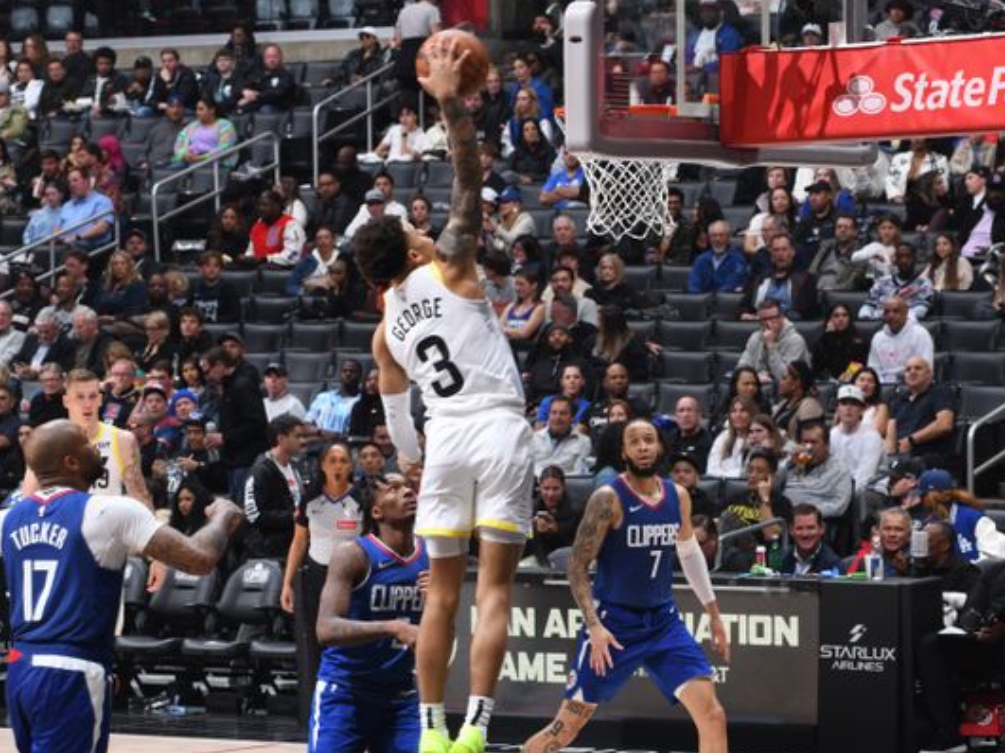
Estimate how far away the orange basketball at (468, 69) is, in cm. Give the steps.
Opposite edges: (415, 62), (490, 62)
Physical span: about 24.0 cm
Span in pixels = 490 - 415 = 75 px
Focal length: about 2550 px
Depth = focal length * physical span / span in pixels = 2550 * 24.0 / 75 = 816.0 cm
